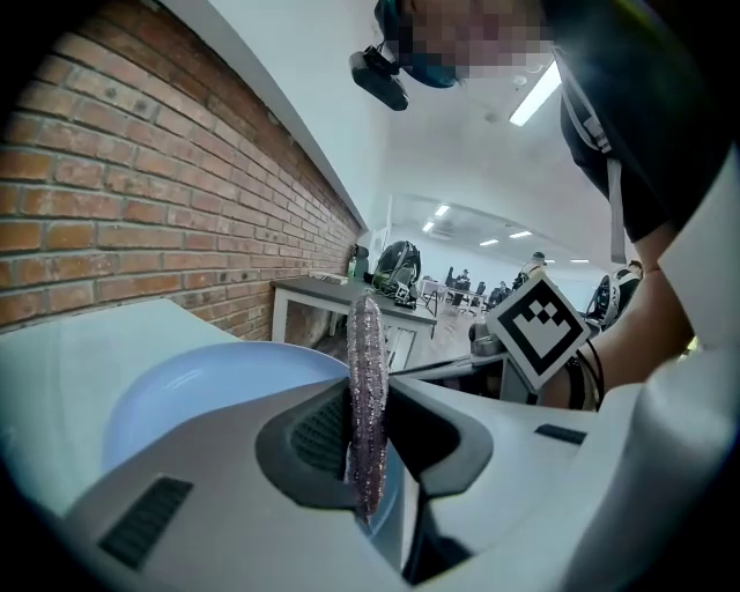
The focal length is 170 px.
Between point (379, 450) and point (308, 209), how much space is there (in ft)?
3.860

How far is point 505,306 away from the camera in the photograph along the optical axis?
10.9 centimetres

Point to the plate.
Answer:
(198, 386)

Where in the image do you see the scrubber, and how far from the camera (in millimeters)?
(368,393), 84 millimeters

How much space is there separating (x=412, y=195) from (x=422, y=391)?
3240 millimetres

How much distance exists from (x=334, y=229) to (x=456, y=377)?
1.623 metres

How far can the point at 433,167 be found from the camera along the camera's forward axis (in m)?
2.496

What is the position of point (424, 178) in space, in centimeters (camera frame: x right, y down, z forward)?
(95.9, -195.3, 258.2)

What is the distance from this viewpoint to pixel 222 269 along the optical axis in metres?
0.513

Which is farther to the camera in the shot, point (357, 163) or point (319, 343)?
point (319, 343)

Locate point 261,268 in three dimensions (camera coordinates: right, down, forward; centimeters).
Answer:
(-49.5, -11.2, 73.1)

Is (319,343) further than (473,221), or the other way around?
(473,221)

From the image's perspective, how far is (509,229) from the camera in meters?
3.648

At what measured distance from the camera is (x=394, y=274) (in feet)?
4.141

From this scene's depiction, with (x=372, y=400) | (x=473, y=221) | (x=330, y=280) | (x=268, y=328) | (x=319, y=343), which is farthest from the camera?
(x=473, y=221)

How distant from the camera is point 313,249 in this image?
4.055ft

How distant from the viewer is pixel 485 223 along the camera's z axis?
379.9cm

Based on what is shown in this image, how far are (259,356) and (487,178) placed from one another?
3.829 meters

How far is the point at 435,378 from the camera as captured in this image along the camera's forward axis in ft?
0.429
